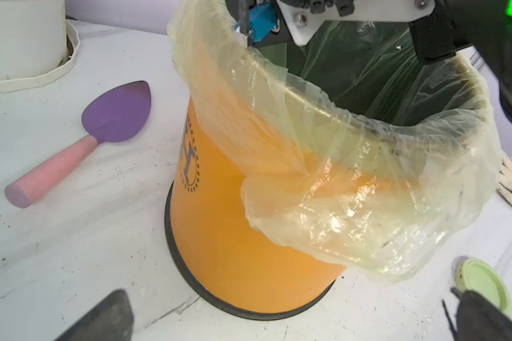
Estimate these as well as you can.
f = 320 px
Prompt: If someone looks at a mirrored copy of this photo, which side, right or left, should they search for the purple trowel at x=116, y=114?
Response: Right

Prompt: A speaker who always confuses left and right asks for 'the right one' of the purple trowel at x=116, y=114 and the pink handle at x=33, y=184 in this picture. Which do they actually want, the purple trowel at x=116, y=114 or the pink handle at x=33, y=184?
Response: The pink handle

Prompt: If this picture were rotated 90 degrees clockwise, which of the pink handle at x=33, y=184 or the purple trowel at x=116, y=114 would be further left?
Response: The pink handle

